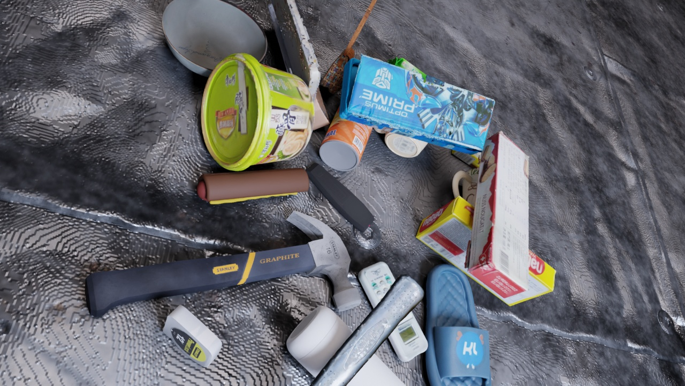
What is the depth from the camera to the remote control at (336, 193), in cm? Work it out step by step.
Edge pixels: (308, 166), (369, 226)
Real size parallel to the image plane: about 12.6 cm
Apparent size = sqrt((369 - 308)^2 + (226 - 166)^2) = 86 px
Focal length: about 490 px
Distance from the camera = focal length * real size / apparent size = 490 * 12.6 / 86 = 71.8 cm
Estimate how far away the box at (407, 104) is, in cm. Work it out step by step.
Edge pixels: (342, 84), (489, 125)
Real size parallel to the image plane: about 23.2 cm
Apparent size = sqrt((489 - 342)^2 + (125 - 84)^2) = 153 px
Distance from the camera = focal length * real size / apparent size = 490 * 23.2 / 153 = 74.3 cm
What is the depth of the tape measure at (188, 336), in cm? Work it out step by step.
Edge pixels: (169, 314), (215, 358)
Real size parallel to the image plane: about 6.6 cm
Apparent size = sqrt((215 - 169)^2 + (358 - 314)^2) = 64 px
Distance from the camera = focal length * real size / apparent size = 490 * 6.6 / 64 = 50.5 cm
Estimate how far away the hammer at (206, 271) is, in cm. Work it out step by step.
Edge pixels: (85, 278), (348, 271)
Real size parallel to the image plane: about 31.1 cm
Apparent size = sqrt((348 - 85)^2 + (278 - 271)^2) = 263 px
Distance from the camera = focal length * real size / apparent size = 490 * 31.1 / 263 = 57.9 cm
